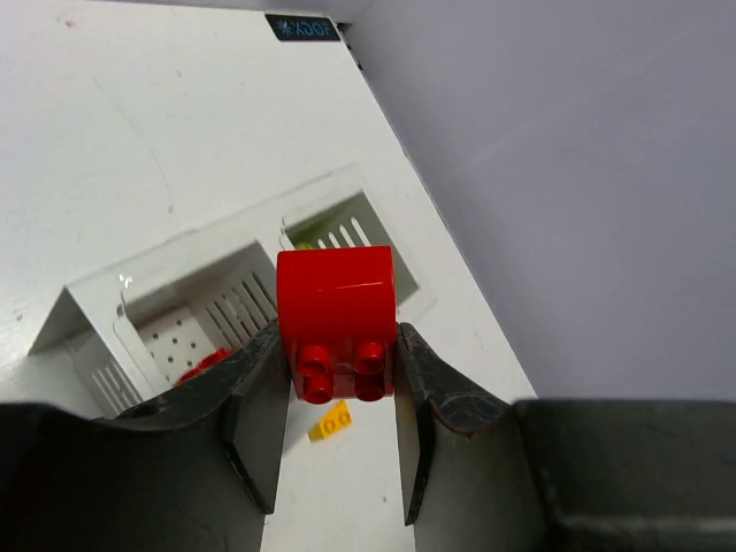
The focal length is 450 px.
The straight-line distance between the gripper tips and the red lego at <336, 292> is 2.6 cm.
